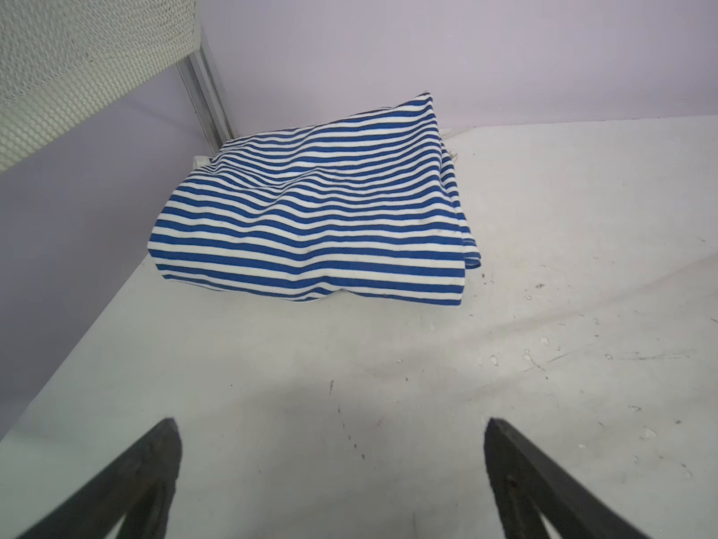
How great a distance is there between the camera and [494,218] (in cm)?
26.5

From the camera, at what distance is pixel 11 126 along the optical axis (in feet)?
0.36

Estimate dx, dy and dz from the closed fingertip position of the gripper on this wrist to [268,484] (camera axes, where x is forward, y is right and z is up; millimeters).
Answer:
(59, -39, -53)

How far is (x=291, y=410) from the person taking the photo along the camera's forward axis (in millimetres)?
176

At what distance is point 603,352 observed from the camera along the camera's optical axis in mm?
183

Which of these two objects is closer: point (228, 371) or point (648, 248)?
point (228, 371)

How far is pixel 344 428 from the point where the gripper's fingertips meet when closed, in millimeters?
80

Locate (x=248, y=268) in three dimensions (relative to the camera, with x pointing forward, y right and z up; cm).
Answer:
(19.0, -7.2, 0.1)

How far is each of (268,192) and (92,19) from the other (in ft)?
0.40

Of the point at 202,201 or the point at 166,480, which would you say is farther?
the point at 202,201

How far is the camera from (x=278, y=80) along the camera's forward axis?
0.39 meters

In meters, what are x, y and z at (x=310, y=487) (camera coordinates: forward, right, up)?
(0.151, -0.025, -0.101)

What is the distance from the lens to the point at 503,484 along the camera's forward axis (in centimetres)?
9.0

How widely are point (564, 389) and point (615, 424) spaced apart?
0.02 m

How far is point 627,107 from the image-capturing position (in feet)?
1.19

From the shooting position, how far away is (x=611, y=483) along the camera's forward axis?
0.14 metres

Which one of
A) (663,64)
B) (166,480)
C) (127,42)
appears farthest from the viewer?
(663,64)

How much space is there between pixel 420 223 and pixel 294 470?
15.1 centimetres

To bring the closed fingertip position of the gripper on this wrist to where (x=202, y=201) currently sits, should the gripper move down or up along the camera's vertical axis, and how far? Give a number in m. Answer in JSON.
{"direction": "up", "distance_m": 0.093}

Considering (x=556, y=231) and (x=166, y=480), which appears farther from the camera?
(x=556, y=231)

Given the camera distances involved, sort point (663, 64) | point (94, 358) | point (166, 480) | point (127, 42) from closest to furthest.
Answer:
1. point (166, 480)
2. point (127, 42)
3. point (94, 358)
4. point (663, 64)

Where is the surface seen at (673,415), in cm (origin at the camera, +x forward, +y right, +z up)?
(16.1, 15.2, -6.6)

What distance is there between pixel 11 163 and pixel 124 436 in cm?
14.8

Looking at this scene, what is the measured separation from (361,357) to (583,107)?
15.10 inches

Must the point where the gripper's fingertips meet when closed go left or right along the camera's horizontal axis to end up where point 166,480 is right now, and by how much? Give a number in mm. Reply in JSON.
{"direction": "left", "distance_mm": 48}

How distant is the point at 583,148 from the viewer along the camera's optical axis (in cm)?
31.6

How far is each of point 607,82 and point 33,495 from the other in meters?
0.58
